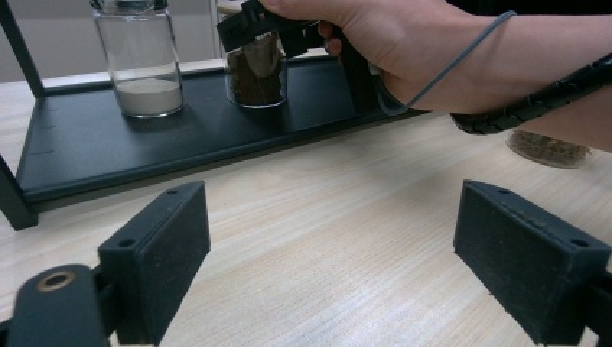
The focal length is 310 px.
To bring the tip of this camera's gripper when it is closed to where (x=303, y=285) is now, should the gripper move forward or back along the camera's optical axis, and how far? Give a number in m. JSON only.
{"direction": "forward", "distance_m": 0.039}

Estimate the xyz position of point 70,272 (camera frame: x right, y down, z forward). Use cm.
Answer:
(-4.7, 2.0, 6.1)

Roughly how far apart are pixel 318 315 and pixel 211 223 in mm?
84

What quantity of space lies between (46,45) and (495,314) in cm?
166.8

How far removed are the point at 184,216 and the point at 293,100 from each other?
26.5cm

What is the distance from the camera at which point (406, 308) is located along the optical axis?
14.4 centimetres

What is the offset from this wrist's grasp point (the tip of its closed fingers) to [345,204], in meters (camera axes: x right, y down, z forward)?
(0.017, 0.013, 0.093)

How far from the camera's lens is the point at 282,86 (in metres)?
0.314

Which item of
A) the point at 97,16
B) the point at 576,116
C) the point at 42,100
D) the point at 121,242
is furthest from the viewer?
the point at 42,100

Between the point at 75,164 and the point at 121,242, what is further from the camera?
the point at 75,164

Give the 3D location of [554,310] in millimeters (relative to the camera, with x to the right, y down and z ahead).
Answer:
(50, 27, 62)

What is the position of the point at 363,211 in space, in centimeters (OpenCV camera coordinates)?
(3.7, 2.4, 20.1)

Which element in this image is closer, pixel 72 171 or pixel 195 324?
pixel 195 324

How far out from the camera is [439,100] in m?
0.191

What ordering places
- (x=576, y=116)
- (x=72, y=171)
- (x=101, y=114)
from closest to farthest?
1. (x=576, y=116)
2. (x=72, y=171)
3. (x=101, y=114)

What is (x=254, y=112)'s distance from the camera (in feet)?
0.997

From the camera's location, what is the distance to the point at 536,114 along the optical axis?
162 mm

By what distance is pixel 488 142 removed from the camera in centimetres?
29.3

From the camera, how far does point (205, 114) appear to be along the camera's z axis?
0.291m

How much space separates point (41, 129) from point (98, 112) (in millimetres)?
46

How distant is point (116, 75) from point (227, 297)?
216mm

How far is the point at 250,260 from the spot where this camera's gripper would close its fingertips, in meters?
0.074

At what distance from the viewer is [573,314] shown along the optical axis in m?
0.062

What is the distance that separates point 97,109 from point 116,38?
0.082m

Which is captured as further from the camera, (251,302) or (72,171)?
(72,171)

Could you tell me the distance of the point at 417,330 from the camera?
0.445 ft

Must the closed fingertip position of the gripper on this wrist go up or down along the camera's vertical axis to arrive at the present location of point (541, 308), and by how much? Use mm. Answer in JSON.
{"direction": "down", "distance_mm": 20}
